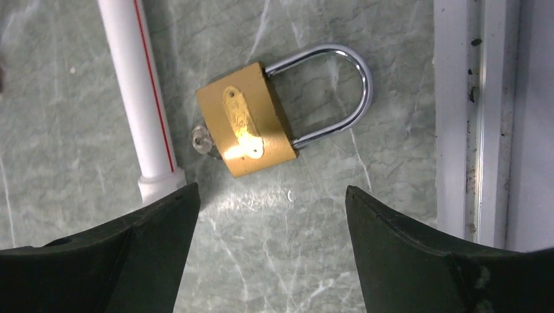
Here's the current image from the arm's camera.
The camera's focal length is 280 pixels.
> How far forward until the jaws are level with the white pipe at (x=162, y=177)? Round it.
Roughly 4 cm
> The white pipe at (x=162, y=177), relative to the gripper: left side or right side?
Left
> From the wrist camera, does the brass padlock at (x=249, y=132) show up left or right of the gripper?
Left
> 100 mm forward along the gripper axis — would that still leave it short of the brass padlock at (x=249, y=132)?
No
